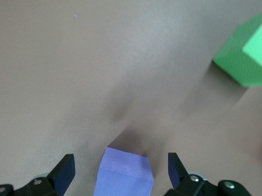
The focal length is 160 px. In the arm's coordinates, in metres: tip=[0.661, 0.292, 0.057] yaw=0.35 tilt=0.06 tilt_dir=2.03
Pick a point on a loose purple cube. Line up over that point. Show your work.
Loose purple cube: pixel (123, 177)
Going straight down, the gripper lands at: (124, 138)
Gap right in the picture ~ 0.002 m
Gap up in the picture ~ -0.025 m
Picture right, in the arm's axes = (cos(yaw), sin(yaw)) = (cos(0.35), sin(0.35)) = (0.939, 0.343)
Picture up, in the arm's axes = (-sin(yaw), cos(yaw)) = (-0.343, 0.939)
Move = gap right * picture right + gap up * picture up = 0.002 * (0.939, 0.343) + (-0.025) * (-0.343, 0.939) = (0.010, -0.023) m
Goal = tip + move = (0.661, 0.292) + (0.010, -0.023) = (0.671, 0.269) m
Length of the move = sqrt(0.010**2 + (-0.023)**2) = 0.025 m
Already lined up (within 0.02 m)? 0.025 >= 0.02, so no
